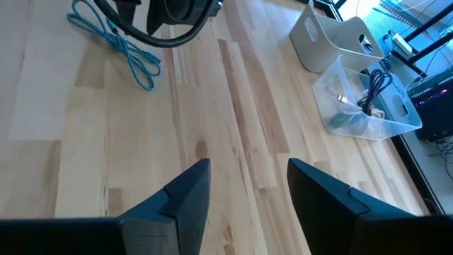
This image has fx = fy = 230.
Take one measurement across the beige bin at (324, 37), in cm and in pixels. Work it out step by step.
True size ≈ 20.2 cm
Edges: (292, 29), (378, 60)
Size in the image = √((378 - 292)² + (60 - 29)²) = 91 px
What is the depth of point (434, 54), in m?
2.952
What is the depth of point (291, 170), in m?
0.101
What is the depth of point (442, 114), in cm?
229.3
